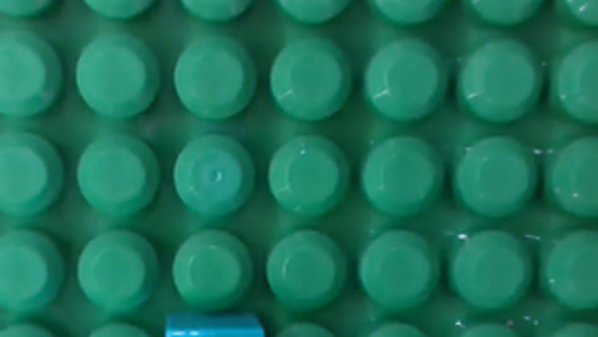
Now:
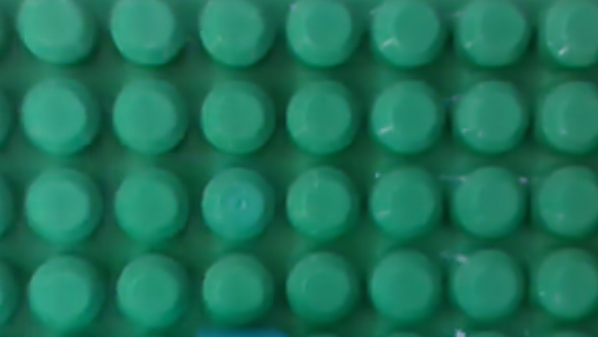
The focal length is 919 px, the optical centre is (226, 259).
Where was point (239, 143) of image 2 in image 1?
[216, 108]
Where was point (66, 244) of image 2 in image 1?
[22, 216]
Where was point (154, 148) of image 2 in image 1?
[121, 111]
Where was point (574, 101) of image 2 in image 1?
[594, 63]
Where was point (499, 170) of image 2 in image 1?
[507, 140]
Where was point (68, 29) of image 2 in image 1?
out of view
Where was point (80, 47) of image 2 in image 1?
out of view
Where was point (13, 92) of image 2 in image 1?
out of view
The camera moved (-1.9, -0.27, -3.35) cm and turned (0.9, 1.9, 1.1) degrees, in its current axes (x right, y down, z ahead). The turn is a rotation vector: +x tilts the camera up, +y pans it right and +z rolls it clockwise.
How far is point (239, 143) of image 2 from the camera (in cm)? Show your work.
In image 1: (216, 108)
Lens distortion: small
Corrected for the turn = (216, 108) rotated by (-0.9, -1.9, -1.1) degrees = (183, 123)
Parallax in x = 183 - 239 = -56 px
Pixels from centre = 183 - 226 = -43 px
Depth = (focal length * move right - pixels from centre * move ahead) / parallax = (919 * (-1.9) - (-43) * (-3.35)) / (-56) = (-1746.1 - 144.05) / (-56) = -1890.15 / (-56) = 33.8 cm
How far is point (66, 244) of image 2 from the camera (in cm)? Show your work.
In image 1: (22, 216)
Lens distortion: small
Corrected for the turn = (22, 216) rotated by (-0.9, -1.9, -1.1) degrees = (-11, 234)
Parallax in x = -11 - 66 = -77 px
Pixels from centre = -11 - 226 = -237 px
Depth = (focal length * move right - pixels from centre * move ahead) / parallax = (919 * (-1.9) - (-237) * (-3.35)) / (-77) = (-1746.1 - 793.95) / (-77) = -2540.05 / (-77) = 33.0 cm
